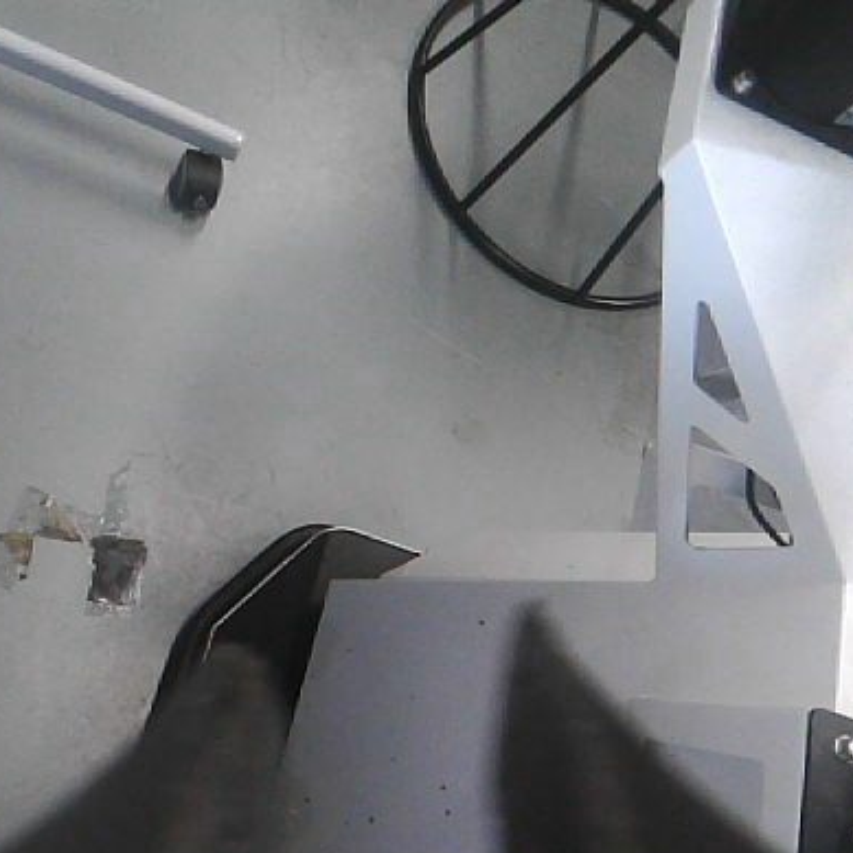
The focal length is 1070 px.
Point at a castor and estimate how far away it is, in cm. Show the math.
Position in the image: (198, 180)
Edge pixels: (184, 216), (205, 154)
Apparent size = sqrt((205 - 184)**2 + (216 - 154)**2) = 65 px
Real size ~ 6.8 cm
Depth = focal length * real size / apparent size = 1070 * 6.8 / 65 = 111.9 cm
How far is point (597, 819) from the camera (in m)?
0.083
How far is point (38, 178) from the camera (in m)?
1.111
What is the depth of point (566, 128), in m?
1.435
